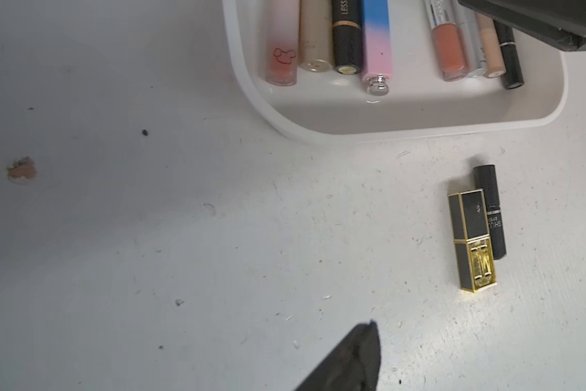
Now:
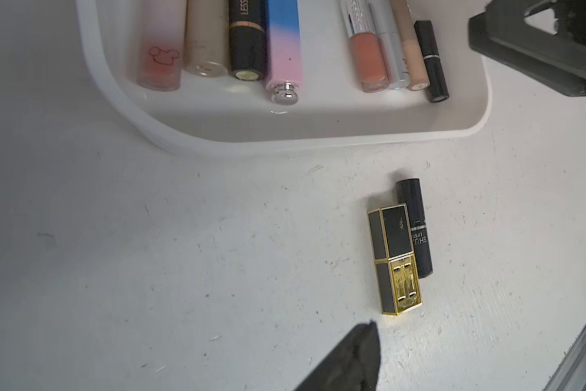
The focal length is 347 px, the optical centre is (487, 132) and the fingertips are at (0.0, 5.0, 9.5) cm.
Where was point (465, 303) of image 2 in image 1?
[536, 285]
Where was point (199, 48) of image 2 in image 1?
[310, 48]
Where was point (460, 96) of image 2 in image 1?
[535, 82]
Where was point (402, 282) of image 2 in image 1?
[478, 262]
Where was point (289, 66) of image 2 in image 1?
[381, 60]
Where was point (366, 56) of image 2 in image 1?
[447, 47]
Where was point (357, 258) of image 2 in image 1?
[438, 236]
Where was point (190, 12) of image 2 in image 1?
[302, 15]
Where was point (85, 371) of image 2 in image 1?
[238, 313]
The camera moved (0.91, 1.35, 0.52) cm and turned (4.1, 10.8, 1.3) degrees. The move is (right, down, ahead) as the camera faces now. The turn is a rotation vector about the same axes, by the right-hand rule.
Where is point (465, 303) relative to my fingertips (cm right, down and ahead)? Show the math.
In image 1: (536, 285)
Lens distortion: small, but non-square pixels can throw off triangulation
Depth: about 33.1 cm
Right of the camera: about -2.1 cm
Down from the camera: about 15.2 cm
From the fingertips = (right, down, depth) - fingertips = (-2.1, 15.2, 33.1) - (0.0, 5.0, 9.5) = (-2.1, 10.2, 23.6) cm
Would closing now pinch that exact spot? no
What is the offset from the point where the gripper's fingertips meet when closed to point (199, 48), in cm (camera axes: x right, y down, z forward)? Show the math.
In image 1: (310, 48)
Lens distortion: small
Without the rotation = (310, 48) rotated by (-4.1, -10.8, -1.3) degrees = (219, 70)
Disparity in y = 70 - 48 = 22 px
Pixels from centre = 70 - 132 = -62 px
Depth = (focal length * move down - pixels from centre * move ahead) / disparity = (347 * 1.35 - (-62) * 0.52) / 22 = (468.45 - (-32.24)) / 22 = 500.69 / 22 = 22.8 cm
Right of the camera: about -19.1 cm
Down from the camera: about -5.2 cm
From the fingertips = (right, down, depth) - fingertips = (-19.1, -5.2, 22.8) - (0.0, 5.0, 9.5) = (-19.1, -10.2, 13.3) cm
Would closing now pinch that exact spot? no
